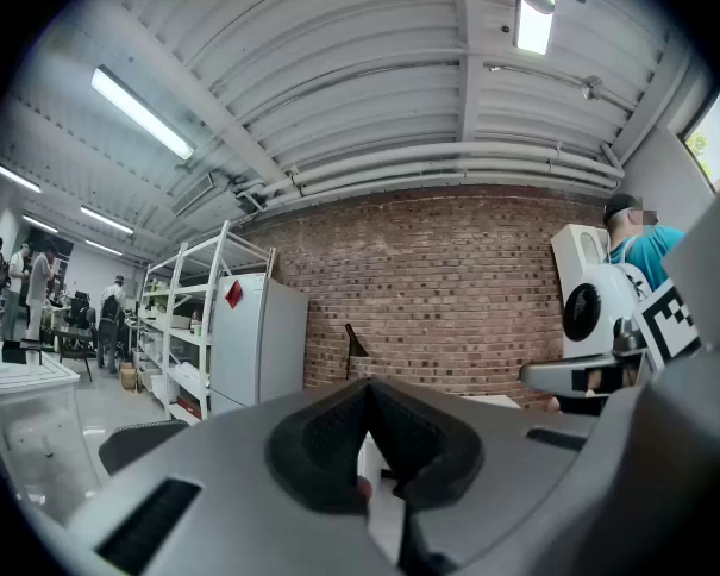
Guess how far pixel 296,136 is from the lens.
135.7cm
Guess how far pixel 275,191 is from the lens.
154.5cm
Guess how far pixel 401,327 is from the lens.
130.5cm
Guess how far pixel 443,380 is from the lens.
112.2cm
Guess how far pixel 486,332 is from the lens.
111.2cm
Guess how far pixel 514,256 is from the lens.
115.8cm
